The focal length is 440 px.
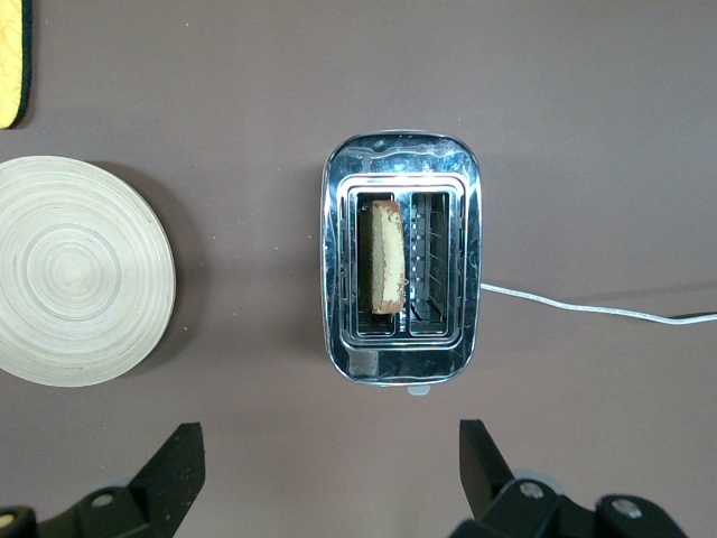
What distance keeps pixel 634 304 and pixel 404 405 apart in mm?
357

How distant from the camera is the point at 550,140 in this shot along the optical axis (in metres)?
0.577

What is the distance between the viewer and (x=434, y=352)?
426 mm

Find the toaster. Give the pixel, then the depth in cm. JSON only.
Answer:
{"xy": [403, 364], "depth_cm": 42.8}

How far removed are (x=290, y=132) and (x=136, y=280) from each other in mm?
281

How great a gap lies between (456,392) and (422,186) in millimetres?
346

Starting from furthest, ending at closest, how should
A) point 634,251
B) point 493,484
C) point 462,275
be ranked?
point 634,251
point 462,275
point 493,484

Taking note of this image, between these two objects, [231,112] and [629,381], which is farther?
[629,381]

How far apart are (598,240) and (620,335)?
14.3 cm

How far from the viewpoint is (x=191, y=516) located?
652 mm

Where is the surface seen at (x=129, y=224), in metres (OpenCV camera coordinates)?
(-0.301, -0.060, 0.559)

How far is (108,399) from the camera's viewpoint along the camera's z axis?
62.5 centimetres

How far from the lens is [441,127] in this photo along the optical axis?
1.880 ft

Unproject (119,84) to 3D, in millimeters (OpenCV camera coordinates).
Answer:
(-316, -243, 562)

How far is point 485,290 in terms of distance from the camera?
605mm

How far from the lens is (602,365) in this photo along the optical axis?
623mm

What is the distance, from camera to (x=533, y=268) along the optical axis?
60.1 cm

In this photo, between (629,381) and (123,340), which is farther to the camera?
(629,381)
